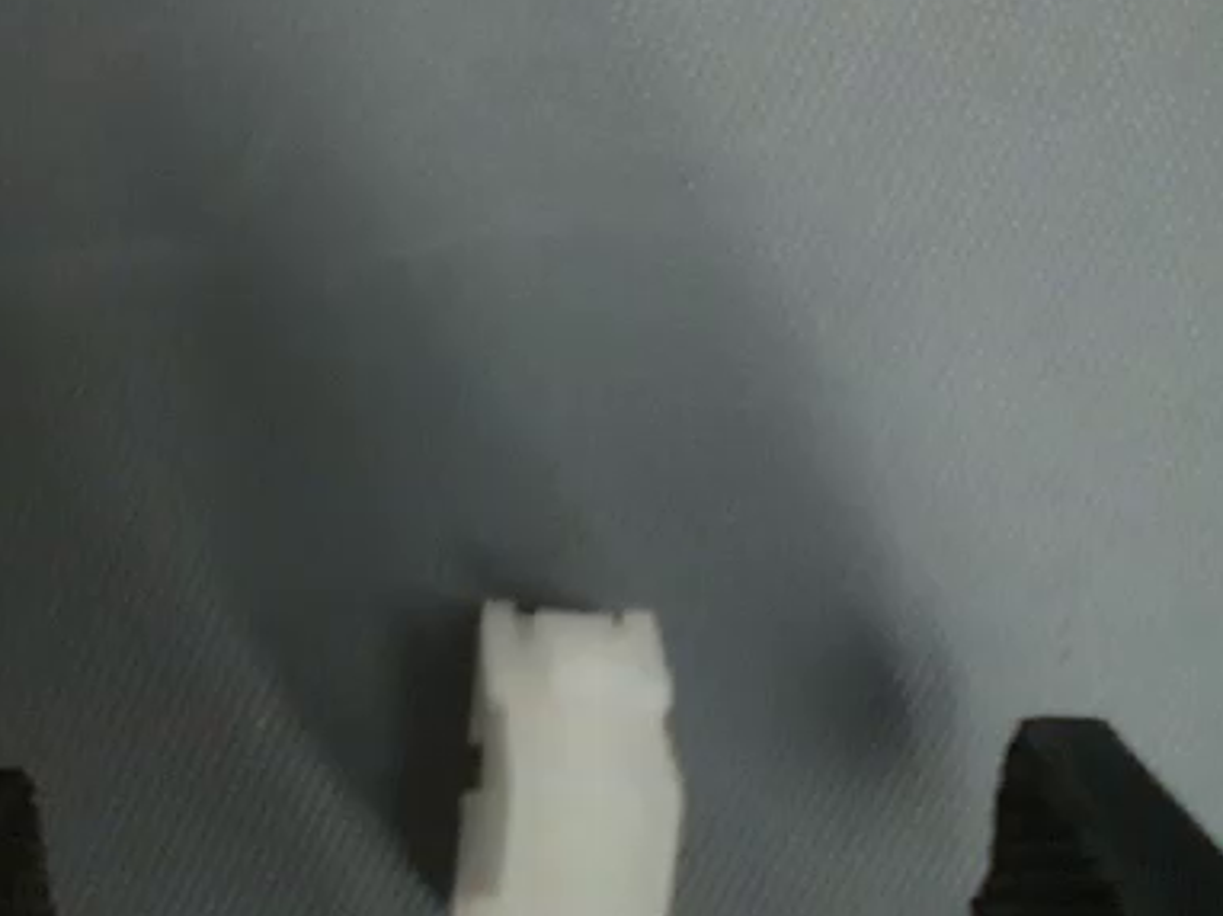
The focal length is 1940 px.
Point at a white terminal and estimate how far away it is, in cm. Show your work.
Location: (561, 856)
Endpoints: (457, 858), (674, 879)
Span in pixels = sqrt((674 - 457)^2 + (879 - 858)^2) = 218 px
Actual span: about 1.2 cm
Depth = focal length * actual span / span in pixels = 1940 * 1.2 / 218 = 10.7 cm
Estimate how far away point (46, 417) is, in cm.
12.6
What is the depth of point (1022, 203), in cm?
12.2
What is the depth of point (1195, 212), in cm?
12.2
